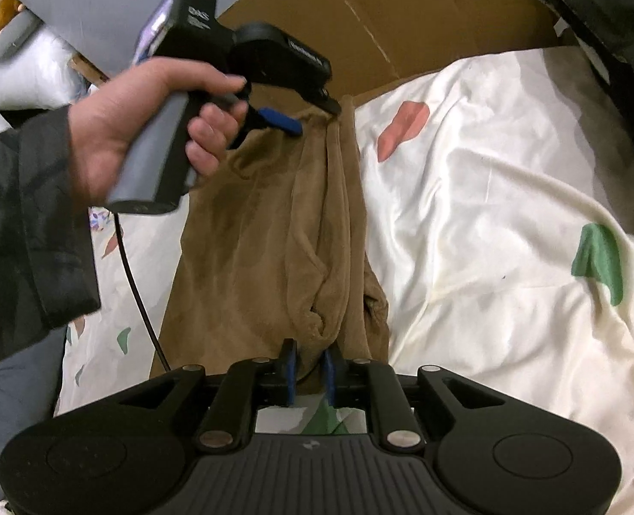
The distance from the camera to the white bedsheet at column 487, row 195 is 202 mm.
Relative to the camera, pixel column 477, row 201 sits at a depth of 205 mm.
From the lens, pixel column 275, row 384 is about 91 mm away.
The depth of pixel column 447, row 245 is 205 mm.
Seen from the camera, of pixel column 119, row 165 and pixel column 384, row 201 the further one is pixel column 384, row 201.
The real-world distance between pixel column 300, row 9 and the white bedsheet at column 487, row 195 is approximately 332 mm.
